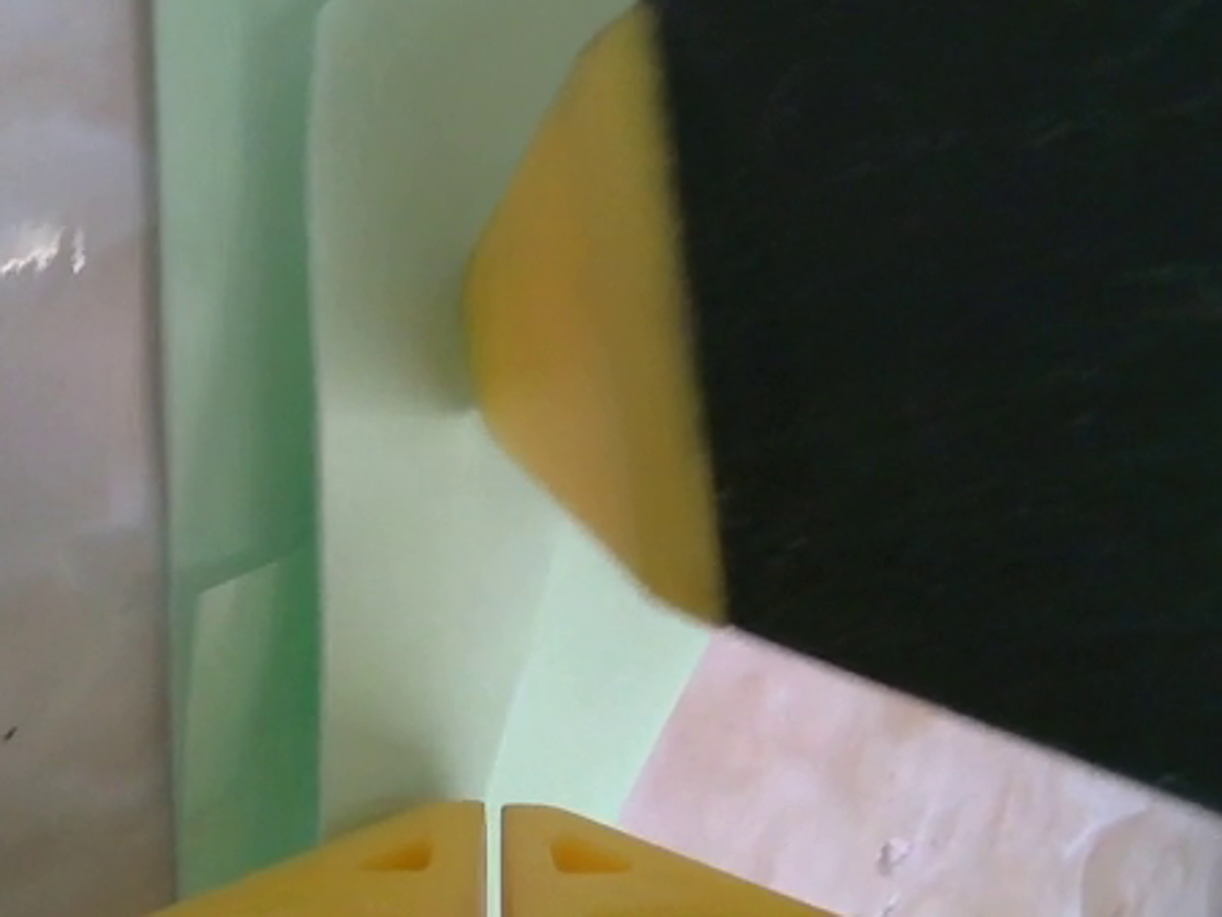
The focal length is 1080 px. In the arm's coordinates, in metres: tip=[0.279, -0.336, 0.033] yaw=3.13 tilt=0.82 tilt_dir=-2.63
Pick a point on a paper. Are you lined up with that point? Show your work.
Paper: pixel (398, 510)
Where the gripper would land if lowered straight down: (381, 797)
Gap right in the image ≈ 0.002 m
Gap up in the image ≈ 0.028 m
Image right, in the arm's axes = (cos(yaw), sin(yaw)) = (cos(3.13), sin(3.13)) = (-1.000, 0.012)
Image up, in the arm's axes = (-sin(yaw), cos(yaw)) = (-0.012, -1.000)
Move = gap right × image right + gap up × image up = 0.002 × (-1.000, 0.012) + 0.028 × (-0.012, -1.000) = (-0.002, -0.028) m
New position = tip + move = (0.279, -0.336) + (-0.002, -0.028) = (0.277, -0.364) m
Length of the move = √((-0.002)² + (-0.028)²) = 0.028 m
Lined up (within 0.02 m)? 0.028 ≥ 0.02, so no
